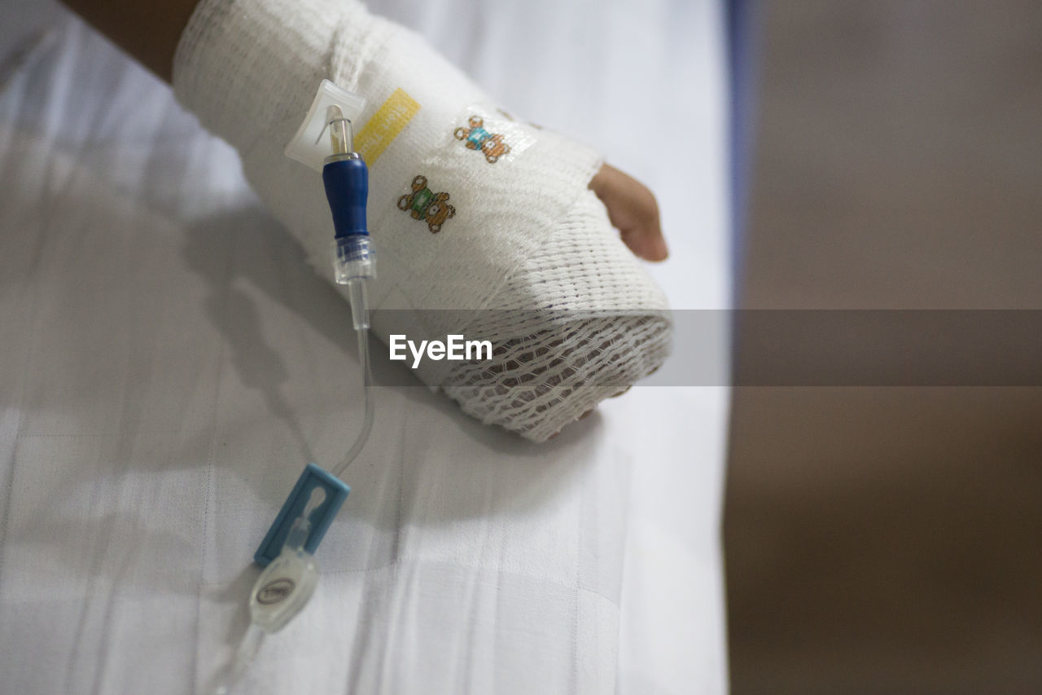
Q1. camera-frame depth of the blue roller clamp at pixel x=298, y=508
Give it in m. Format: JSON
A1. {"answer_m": 0.226}

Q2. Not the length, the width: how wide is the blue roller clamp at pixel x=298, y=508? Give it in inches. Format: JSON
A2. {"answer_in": 0.5}

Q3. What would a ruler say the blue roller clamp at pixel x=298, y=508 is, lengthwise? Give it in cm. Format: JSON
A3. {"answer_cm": 2.8}

